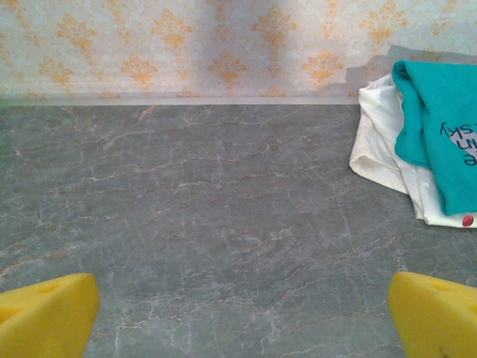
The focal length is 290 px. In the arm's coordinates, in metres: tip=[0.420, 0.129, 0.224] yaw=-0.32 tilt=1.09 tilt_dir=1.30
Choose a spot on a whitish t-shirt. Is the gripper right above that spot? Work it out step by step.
Whitish t-shirt: at (384, 145)
Spot straight below the gripper: (262, 352)
Gap right in the image ~ 0.161 m
Gap up in the image ~ 0.217 m
Image right, in the arm's axes = (cos(yaw), sin(yaw)) = (cos(-0.32), sin(-0.32)) = (0.949, -0.315)
Image up, in the arm's axes = (-sin(yaw), cos(yaw)) = (0.315, 0.949)
Move = gap right * image right + gap up * image up = 0.161 * (0.949, -0.315) + 0.217 * (0.315, 0.949) = (0.221, 0.155) m
New position = tip + move = (0.420, 0.129) + (0.221, 0.155) = (0.641, 0.284) m
Distance to move = sqrt(0.221**2 + 0.155**2) = 0.270 m
Lined up (within 0.02 m)? 0.270 >= 0.02, so no
